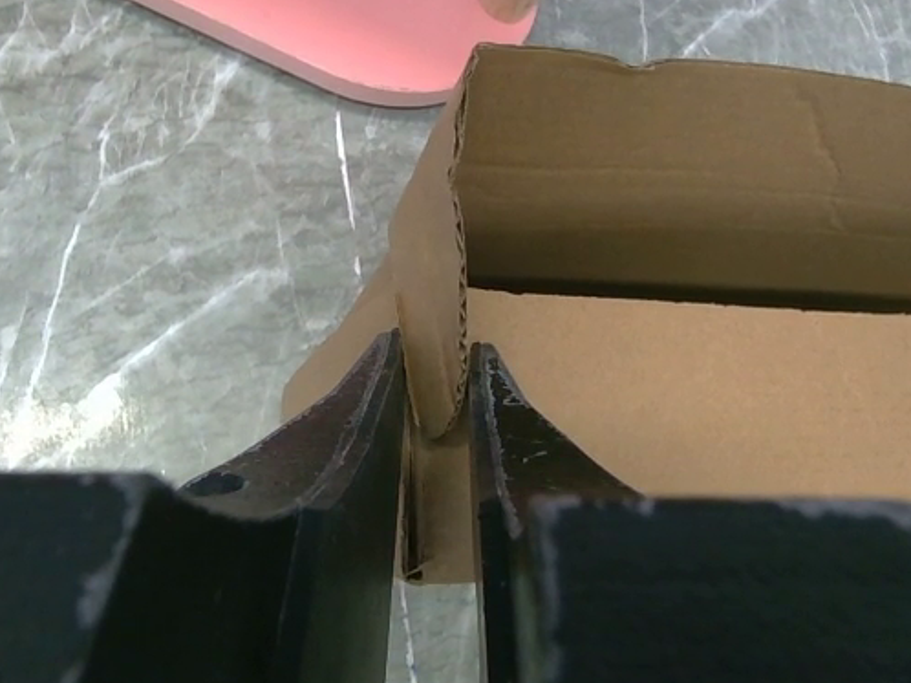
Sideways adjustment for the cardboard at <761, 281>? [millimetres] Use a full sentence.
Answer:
Seen from the wrist camera, the cardboard at <761, 281> is offset from the fingertips by 101 millimetres right.
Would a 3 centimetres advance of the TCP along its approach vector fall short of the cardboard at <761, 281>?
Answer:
Yes.
